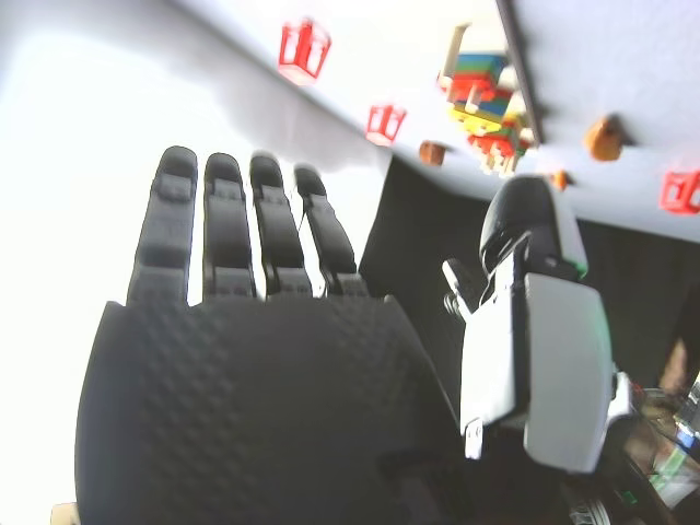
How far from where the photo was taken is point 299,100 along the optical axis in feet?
1.81

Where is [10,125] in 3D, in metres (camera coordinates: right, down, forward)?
(-0.349, -0.150, 0.333)

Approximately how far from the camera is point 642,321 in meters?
1.02

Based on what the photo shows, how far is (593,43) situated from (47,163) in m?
0.52

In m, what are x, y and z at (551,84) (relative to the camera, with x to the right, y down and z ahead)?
(0.177, -0.167, 0.300)

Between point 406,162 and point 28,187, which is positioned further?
point 406,162

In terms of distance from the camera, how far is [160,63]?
40.7cm

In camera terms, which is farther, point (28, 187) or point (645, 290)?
point (645, 290)

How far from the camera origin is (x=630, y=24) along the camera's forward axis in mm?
208

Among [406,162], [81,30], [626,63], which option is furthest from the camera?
[406,162]

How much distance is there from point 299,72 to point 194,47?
6.94 inches

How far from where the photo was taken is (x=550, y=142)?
0.42 meters

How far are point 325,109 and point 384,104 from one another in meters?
0.16

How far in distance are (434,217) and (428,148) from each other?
0.36 metres

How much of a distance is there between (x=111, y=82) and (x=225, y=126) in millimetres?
145

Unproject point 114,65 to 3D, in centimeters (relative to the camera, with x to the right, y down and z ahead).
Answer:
(-26.9, -23.3, 37.4)

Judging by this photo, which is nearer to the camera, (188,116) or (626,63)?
(626,63)

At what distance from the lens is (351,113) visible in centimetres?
56.0

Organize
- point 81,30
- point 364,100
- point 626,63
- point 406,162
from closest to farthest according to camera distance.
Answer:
point 626,63 → point 81,30 → point 364,100 → point 406,162

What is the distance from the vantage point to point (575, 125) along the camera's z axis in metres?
0.35

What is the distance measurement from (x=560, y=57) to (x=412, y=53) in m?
0.13

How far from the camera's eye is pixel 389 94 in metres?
0.43

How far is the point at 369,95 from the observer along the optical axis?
45.8 centimetres
